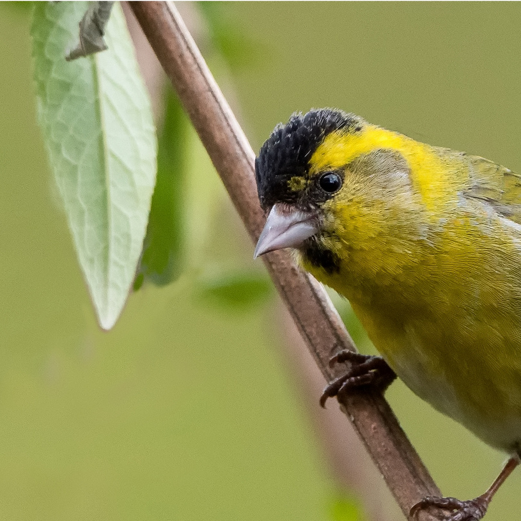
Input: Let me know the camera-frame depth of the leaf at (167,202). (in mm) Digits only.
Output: 265
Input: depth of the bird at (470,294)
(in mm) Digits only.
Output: 291
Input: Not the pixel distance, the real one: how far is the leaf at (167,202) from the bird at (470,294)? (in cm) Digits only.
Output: 6
